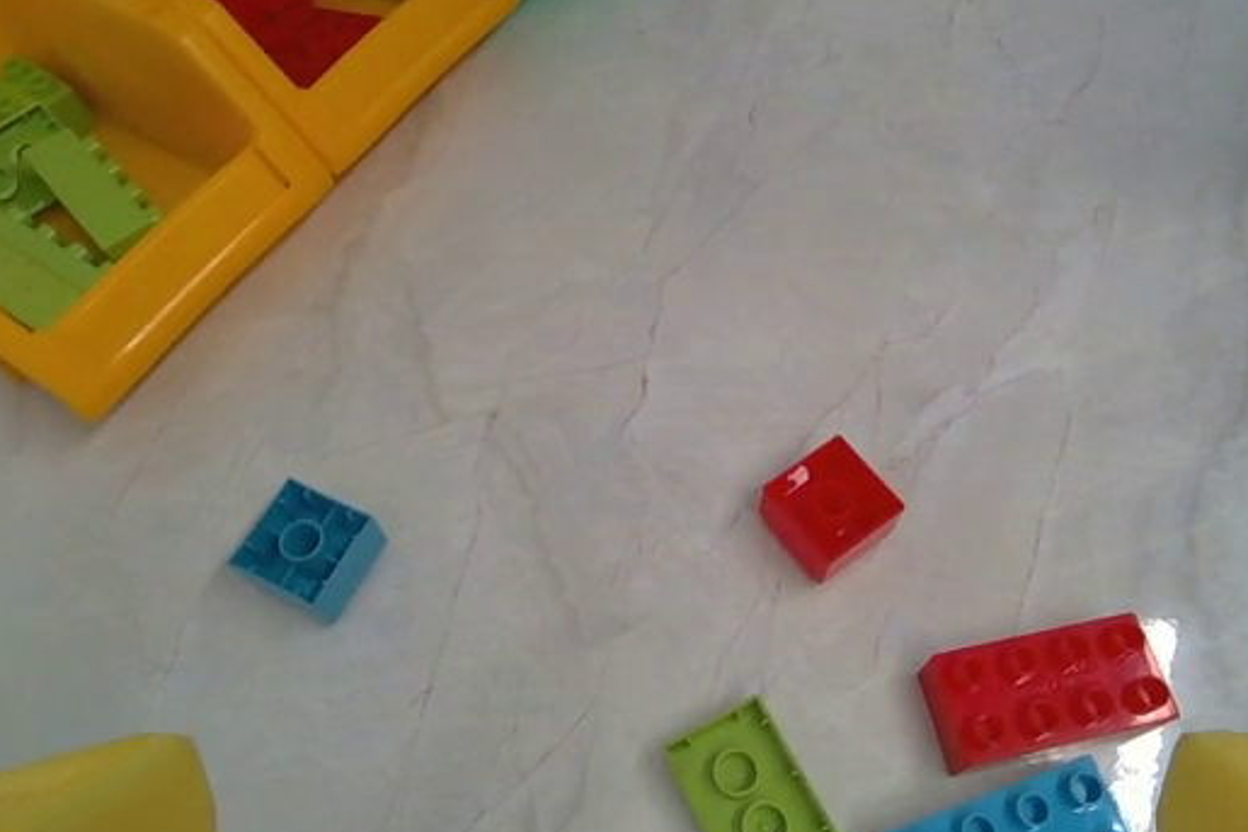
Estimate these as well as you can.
If the items were numbered upward starting from the bottom of the picture, which of the half-hidden red brick located at (1074, 682) or the small blue lego located at (311, 549) gets the larger number?
(a) the small blue lego
(b) the half-hidden red brick

(a)

Would moving the gripper rightward in the image take it from the half-hidden red brick located at (1074, 682) toward the small blue lego located at (311, 549)?
(a) yes
(b) no

(b)

Suppose a straight sweep across the picture passes the half-hidden red brick located at (1074, 682) and then the small blue lego located at (311, 549). Does it end on the left or right side?
(a) left
(b) right

(a)

